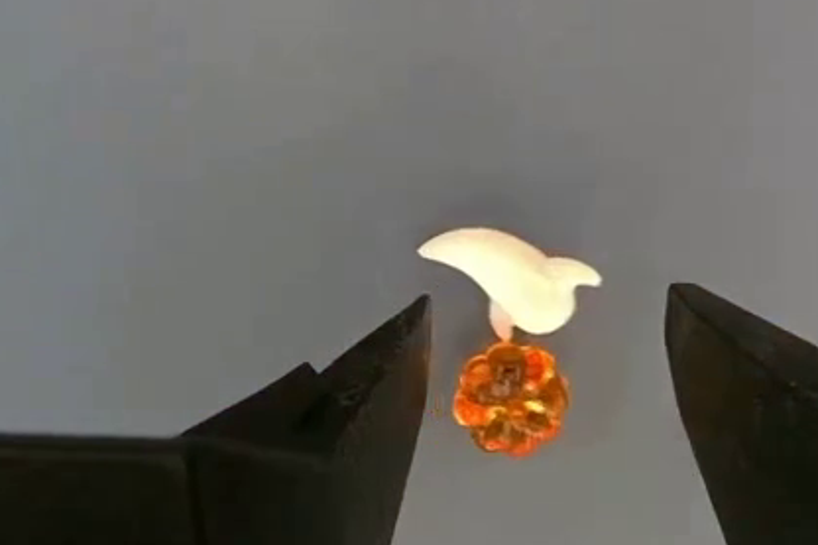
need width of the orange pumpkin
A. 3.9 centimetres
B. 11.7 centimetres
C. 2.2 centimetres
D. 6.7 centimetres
C.
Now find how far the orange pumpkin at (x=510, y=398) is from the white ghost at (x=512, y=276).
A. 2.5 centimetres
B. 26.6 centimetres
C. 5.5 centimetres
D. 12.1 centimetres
A.
